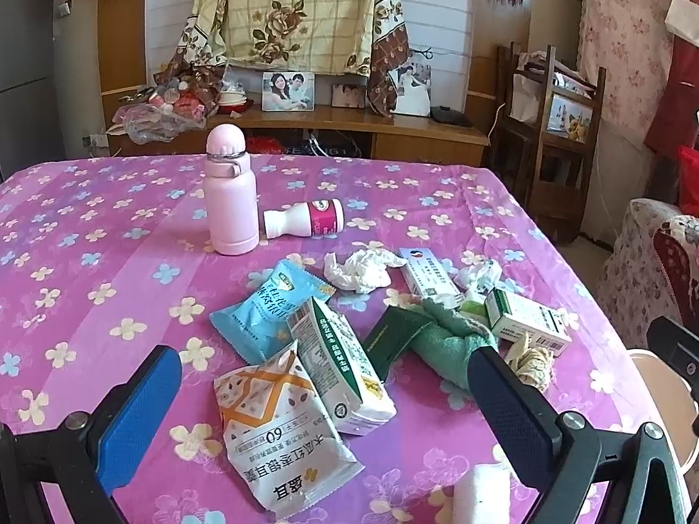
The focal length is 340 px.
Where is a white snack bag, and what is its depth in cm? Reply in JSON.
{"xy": [279, 430], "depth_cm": 21.4}
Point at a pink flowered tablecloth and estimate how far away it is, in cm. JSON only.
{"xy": [49, 260], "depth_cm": 40.7}
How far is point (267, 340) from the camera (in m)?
0.29
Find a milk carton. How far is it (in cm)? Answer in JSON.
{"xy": [340, 364], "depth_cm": 23.6}
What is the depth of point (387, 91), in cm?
144.0
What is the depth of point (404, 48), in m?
1.31
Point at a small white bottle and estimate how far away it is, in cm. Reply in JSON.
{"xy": [304, 219], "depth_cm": 46.0}
